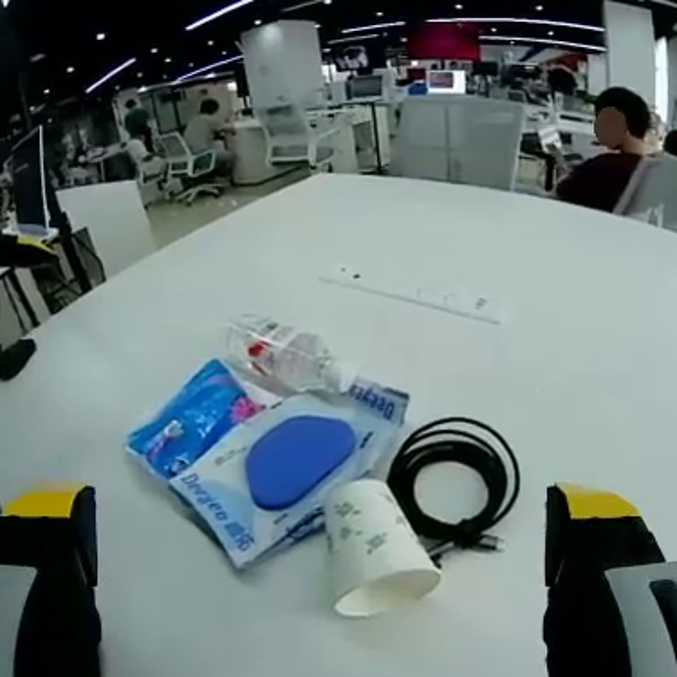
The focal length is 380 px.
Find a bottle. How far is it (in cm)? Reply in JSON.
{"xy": [269, 349], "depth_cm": 41.0}
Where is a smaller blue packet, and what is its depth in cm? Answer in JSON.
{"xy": [213, 403], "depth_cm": 38.6}
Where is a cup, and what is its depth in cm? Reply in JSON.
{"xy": [381, 567], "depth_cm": 18.9}
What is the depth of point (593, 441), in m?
0.293
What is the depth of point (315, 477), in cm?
31.4
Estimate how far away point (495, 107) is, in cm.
93.1
